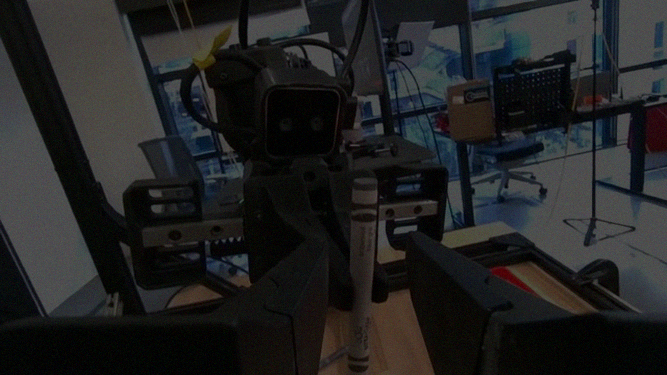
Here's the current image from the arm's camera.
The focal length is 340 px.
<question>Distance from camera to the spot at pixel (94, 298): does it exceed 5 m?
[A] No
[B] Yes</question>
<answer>[A] No</answer>
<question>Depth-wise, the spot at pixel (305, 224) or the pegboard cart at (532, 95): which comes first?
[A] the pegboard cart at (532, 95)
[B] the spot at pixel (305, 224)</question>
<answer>[B] the spot at pixel (305, 224)</answer>
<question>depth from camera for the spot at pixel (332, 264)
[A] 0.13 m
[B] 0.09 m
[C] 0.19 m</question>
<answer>[A] 0.13 m</answer>
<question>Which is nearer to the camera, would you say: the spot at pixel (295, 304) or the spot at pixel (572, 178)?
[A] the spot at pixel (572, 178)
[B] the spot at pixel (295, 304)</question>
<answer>[B] the spot at pixel (295, 304)</answer>
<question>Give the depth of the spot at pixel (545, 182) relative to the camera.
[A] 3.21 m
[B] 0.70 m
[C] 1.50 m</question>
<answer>[A] 3.21 m</answer>
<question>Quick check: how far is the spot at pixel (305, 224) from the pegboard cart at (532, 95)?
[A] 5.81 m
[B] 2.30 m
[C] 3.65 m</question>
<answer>[B] 2.30 m</answer>
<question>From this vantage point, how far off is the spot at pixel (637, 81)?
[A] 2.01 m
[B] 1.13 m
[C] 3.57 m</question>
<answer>[C] 3.57 m</answer>
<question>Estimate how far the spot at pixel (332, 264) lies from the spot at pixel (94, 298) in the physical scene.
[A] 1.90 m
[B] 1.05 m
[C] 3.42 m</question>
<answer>[C] 3.42 m</answer>
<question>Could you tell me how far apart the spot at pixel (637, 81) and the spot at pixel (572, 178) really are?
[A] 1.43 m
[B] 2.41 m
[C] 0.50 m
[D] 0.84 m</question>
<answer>[A] 1.43 m</answer>
